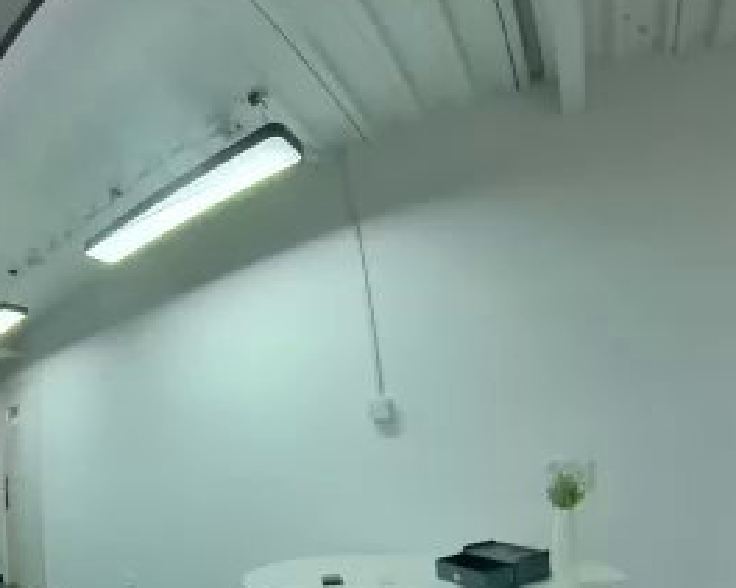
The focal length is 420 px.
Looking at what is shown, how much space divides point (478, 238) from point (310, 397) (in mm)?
943

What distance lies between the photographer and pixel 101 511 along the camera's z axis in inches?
83.07

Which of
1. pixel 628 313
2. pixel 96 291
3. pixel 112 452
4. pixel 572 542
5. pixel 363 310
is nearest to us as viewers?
pixel 572 542

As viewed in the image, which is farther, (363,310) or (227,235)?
(227,235)

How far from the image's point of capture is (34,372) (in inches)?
112.52

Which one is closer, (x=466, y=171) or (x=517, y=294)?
(x=517, y=294)

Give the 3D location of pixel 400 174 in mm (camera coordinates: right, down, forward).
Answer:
(147, -526, 1946)

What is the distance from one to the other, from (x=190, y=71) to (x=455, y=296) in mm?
1303

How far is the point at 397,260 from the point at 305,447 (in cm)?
88.7

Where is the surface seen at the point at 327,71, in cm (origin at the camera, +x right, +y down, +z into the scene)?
(-12.2, -87.6, 165.9)

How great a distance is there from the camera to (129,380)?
2.29 meters

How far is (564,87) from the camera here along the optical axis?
5.343 ft

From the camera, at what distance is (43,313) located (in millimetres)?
2961

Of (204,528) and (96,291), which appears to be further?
(96,291)

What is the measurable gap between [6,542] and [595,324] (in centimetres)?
485.8

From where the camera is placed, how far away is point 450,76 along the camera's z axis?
1788 mm

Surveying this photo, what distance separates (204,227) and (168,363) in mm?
822

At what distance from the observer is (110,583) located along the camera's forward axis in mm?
1915

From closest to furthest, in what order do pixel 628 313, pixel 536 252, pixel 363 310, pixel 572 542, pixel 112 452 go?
1. pixel 572 542
2. pixel 628 313
3. pixel 536 252
4. pixel 363 310
5. pixel 112 452

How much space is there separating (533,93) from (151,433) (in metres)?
2.55

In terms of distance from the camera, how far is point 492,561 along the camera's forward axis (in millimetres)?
1067

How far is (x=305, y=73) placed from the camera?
1654 millimetres

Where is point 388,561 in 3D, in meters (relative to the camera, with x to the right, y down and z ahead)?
(0.119, 0.934, 1.318)
